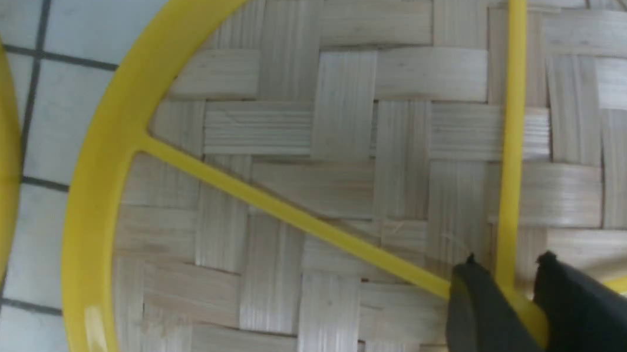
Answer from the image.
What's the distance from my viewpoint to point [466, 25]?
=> 13.9 centimetres.
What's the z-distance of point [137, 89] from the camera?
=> 14.6 centimetres.
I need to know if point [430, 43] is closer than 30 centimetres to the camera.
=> Yes.
